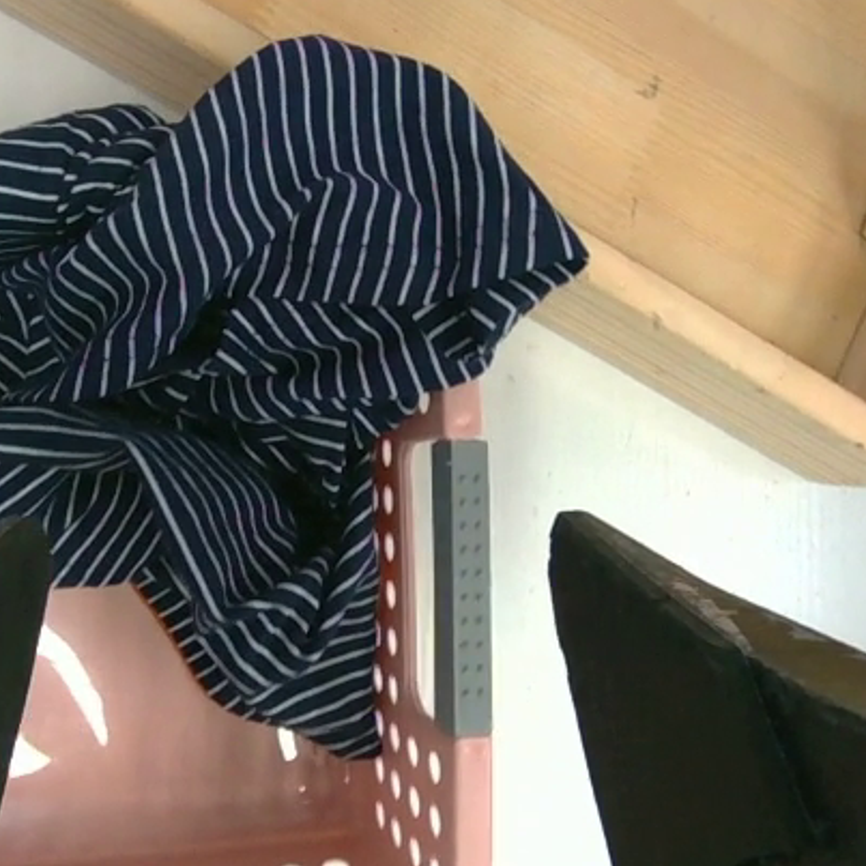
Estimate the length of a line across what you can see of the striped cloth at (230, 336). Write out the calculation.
True size ≈ 17.0 cm
Opposite edges: (97, 583), (384, 53)
Size in the image = √((384 - 97)² + (583 - 53)²) = 603 px
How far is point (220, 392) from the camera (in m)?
0.253
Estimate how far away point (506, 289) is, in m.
0.226
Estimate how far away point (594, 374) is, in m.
0.348
